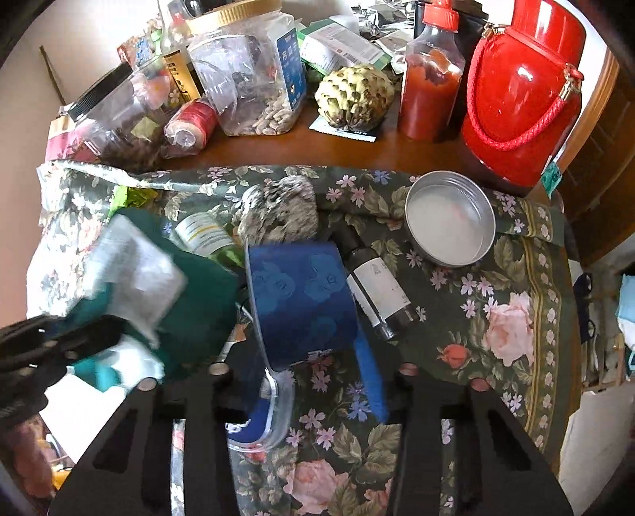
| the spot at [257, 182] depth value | 183 mm |
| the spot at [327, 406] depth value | 135 mm |
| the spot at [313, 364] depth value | 146 mm |
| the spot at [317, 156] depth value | 219 mm |
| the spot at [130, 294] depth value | 95 mm |
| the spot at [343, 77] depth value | 181 mm |
